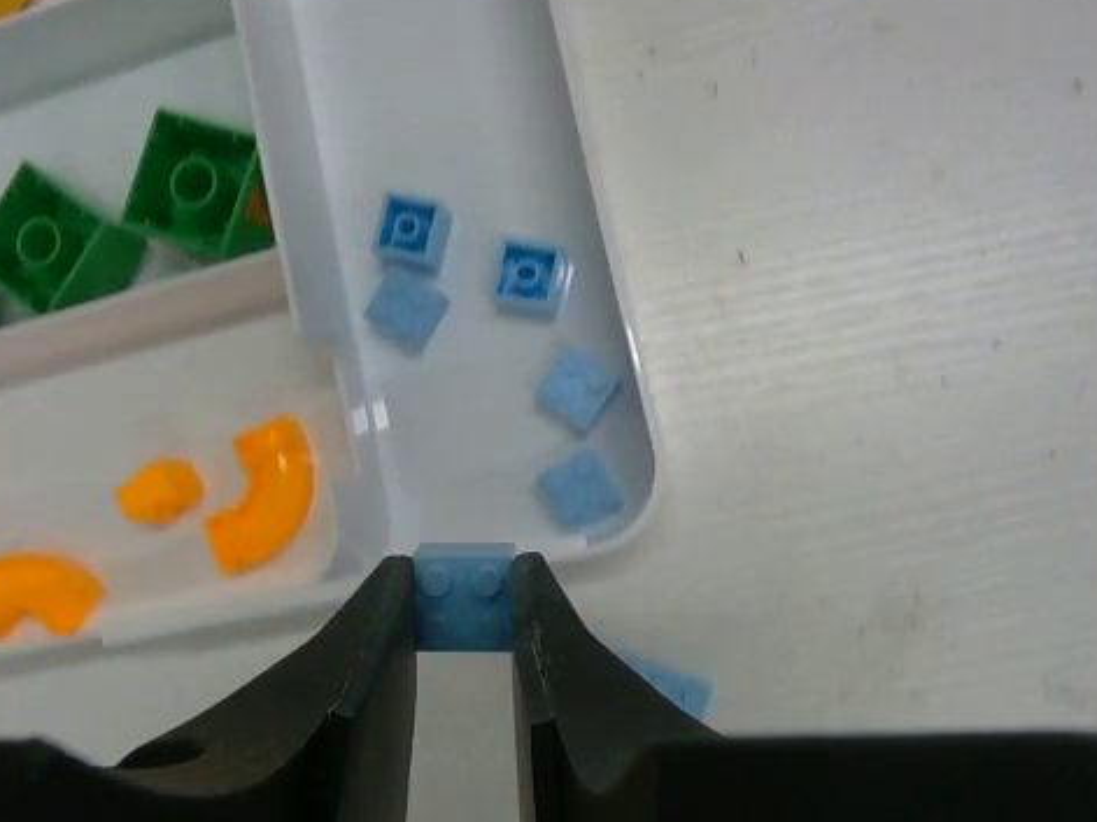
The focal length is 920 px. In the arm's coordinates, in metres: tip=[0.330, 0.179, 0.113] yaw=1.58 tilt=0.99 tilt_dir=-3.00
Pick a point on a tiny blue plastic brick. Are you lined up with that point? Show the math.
Tiny blue plastic brick: at (464, 613)
Where the gripper would land if lowered vertically: (466, 575)
Offset right in the image ≈ 0.002 m
Offset up in the image ≈ -0.005 m
Image right, in the arm's axes = (cos(yaw), sin(yaw)) = (cos(1.58), sin(1.58)) = (-0.009, 1.000)
Image up, in the arm's axes = (-sin(yaw), cos(yaw)) = (-1.000, -0.009)
Move = offset right × image right + offset up × image up = 0.002 × (-0.009, 1.000) + (-0.005) × (-1.000, -0.009) = (0.005, 0.002) m
Goal = tip + move = (0.330, 0.179) + (0.005, 0.002) = (0.335, 0.181) m
Length of the move = √(0.005² + 0.002²) = 0.005 m
Lined up (within 0.02 m)? 0.005 < 0.02, so yes
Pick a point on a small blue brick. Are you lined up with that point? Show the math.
Small blue brick: at (413, 234)
Where the gripper would land if lowered vertically: (466, 575)
Offset right in the image ≈ -0.032 m
Offset up in the image ≈ 0.085 m
Image right, in the arm's axes = (cos(yaw), sin(yaw)) = (cos(1.58), sin(1.58)) = (-0.009, 1.000)
Image up, in the arm's axes = (-sin(yaw), cos(yaw)) = (-1.000, -0.009)
Move = offset right × image right + offset up × image up = -0.032 × (-0.009, 1.000) + 0.085 × (-1.000, -0.009) = (-0.085, -0.033) m
Goal = tip + move = (0.330, 0.179) + (-0.085, -0.033) = (0.245, 0.146) m
Length of the move = √((-0.085)² + (-0.033)²) = 0.091 m
Lined up (within 0.02 m)? 0.091 ≥ 0.02, so no
